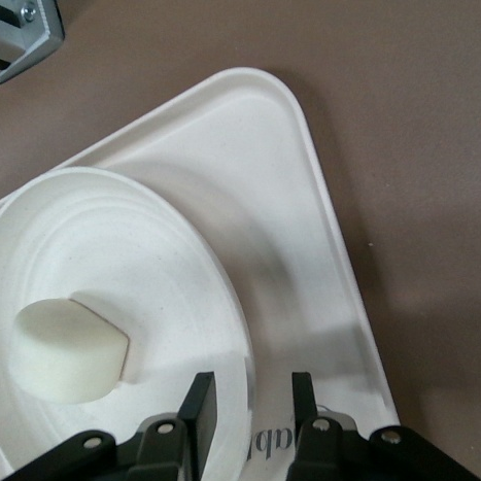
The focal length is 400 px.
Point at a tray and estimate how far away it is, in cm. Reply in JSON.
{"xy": [255, 165], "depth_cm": 18.4}
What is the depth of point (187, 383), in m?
0.212
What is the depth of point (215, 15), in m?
0.191
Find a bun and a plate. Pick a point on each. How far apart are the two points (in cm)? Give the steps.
Bun: pixel (65, 350), depth ≈ 19.6 cm
Plate: pixel (101, 237), depth ≈ 22.3 cm
Offset in the image plane ≈ 5.7 cm
Depth offset = 22.3 - 19.6 = 2.7 cm
Total distance = √(offset in the image plane² + depth offset²) = √(5.7² + 2.7²) = 6.3 cm
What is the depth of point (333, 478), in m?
0.087
